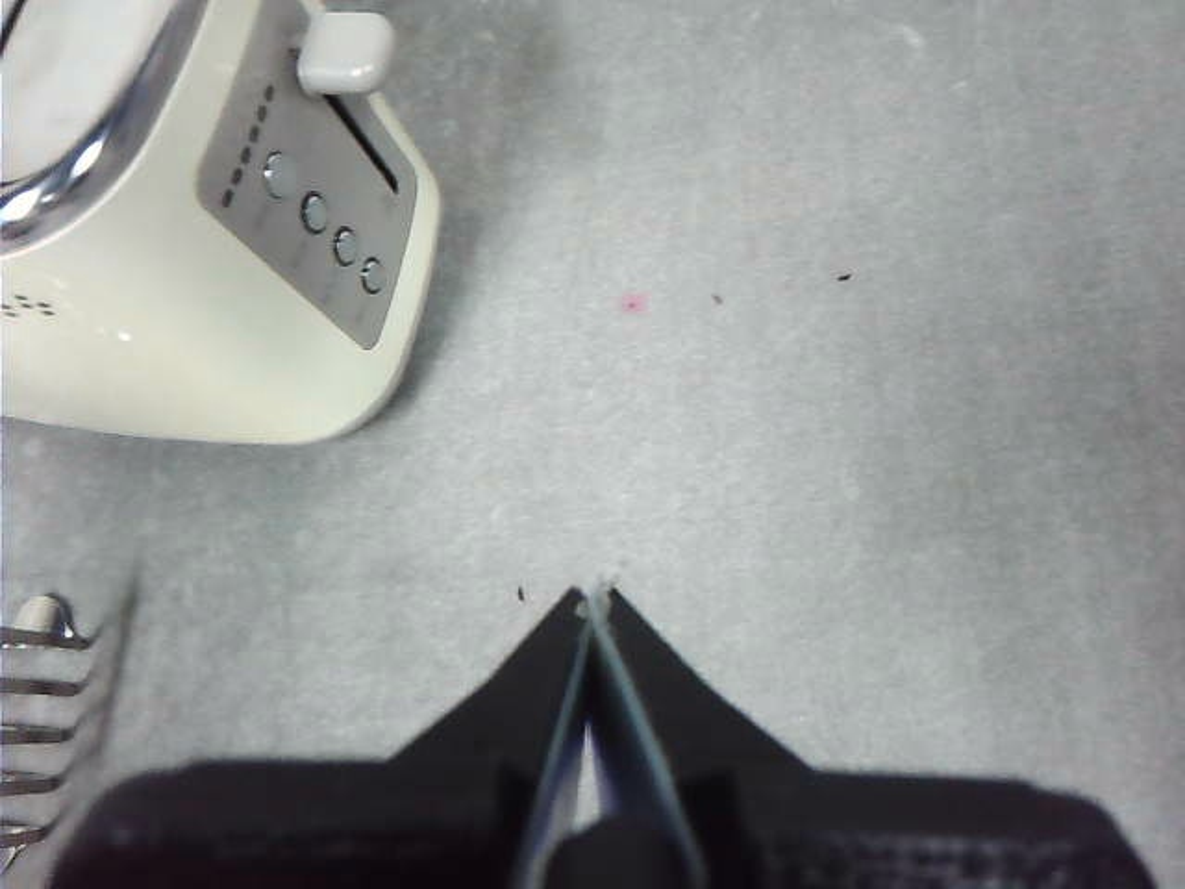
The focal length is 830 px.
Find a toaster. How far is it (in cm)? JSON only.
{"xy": [204, 278], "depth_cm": 24.7}
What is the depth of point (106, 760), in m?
0.349
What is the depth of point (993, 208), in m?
0.342
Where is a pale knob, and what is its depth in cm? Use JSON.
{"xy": [345, 50], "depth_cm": 25.6}
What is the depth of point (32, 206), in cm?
20.8
